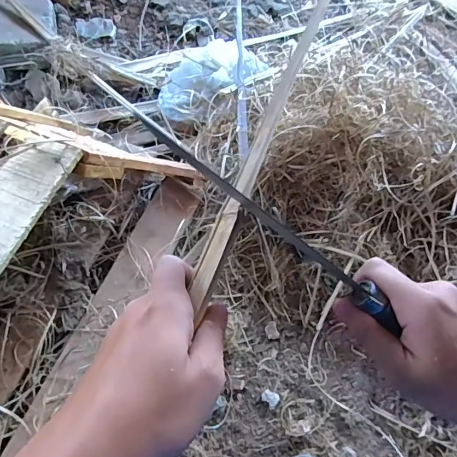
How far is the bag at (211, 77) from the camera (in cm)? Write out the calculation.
Edges: (163, 115), (246, 48)
Actual span ≈ 22.0 cm
Span in the image = √((246 − 163)² + (115 − 48)²) = 107 px
Focal length ≈ 430 px
Distance from the camera = focal length × actual span ÷ span in the image = 430 × 22.0 ÷ 107 = 88.4 cm
